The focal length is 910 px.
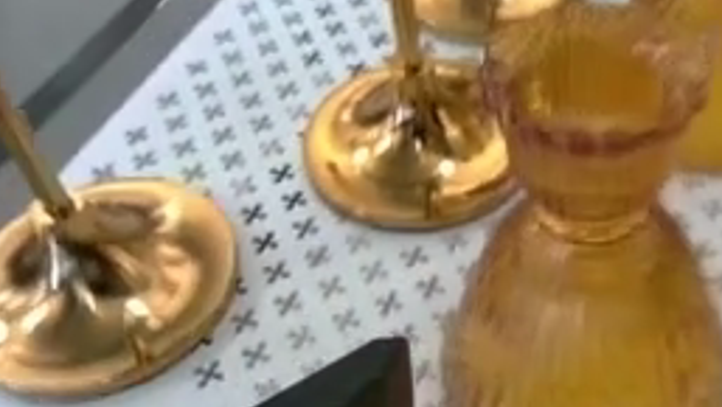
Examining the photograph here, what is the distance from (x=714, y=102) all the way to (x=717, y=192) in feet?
0.080

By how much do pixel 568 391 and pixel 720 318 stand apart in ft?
0.175

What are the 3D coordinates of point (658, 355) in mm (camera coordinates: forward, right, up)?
(171, 58, -30)

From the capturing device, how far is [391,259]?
9.19 inches

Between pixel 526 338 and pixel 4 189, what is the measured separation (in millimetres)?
1664

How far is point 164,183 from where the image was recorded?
0.842 ft

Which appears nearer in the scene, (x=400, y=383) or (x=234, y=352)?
(x=400, y=383)

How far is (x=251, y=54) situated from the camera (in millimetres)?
298

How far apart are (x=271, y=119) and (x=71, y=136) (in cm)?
158.4

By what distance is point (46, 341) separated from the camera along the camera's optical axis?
0.225 metres

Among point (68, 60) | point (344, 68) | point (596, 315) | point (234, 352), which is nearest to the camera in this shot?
point (596, 315)

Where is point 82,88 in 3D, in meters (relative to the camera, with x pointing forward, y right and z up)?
(1.867, -0.499, 0.214)

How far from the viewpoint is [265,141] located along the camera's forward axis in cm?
27.0

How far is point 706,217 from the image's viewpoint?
22.4cm

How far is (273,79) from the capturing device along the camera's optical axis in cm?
28.8

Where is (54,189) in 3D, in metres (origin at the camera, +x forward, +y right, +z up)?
(0.220, -0.064, 0.003)

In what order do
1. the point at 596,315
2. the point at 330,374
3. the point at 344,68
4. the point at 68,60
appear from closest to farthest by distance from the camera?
the point at 330,374 → the point at 596,315 → the point at 344,68 → the point at 68,60

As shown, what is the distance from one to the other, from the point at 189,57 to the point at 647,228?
6.91 inches

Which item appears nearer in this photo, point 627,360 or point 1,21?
point 627,360

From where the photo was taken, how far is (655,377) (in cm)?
17.2

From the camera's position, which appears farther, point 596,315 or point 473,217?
point 473,217

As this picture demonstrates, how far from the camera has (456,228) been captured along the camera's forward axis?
0.778 feet

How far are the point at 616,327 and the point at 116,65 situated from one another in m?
1.819
